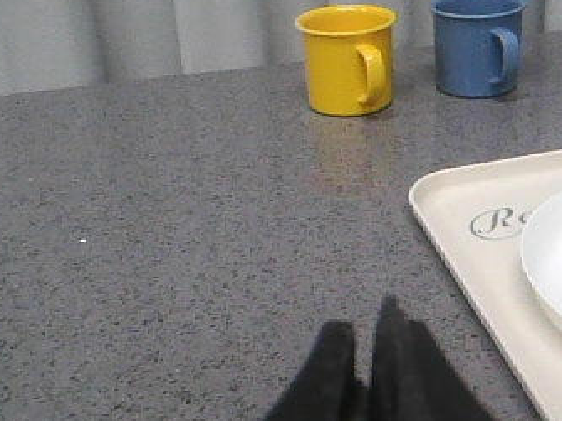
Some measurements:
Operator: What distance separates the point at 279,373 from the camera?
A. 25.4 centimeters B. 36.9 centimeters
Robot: B.
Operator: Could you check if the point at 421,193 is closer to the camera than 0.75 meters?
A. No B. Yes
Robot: B.
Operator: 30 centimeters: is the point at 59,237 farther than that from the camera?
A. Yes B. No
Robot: A.
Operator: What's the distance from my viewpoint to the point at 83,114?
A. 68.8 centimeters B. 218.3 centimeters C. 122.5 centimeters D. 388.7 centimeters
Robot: A.
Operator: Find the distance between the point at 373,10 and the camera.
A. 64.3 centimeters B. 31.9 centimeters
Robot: A.
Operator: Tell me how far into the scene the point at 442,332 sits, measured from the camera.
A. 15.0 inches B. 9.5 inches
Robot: A.
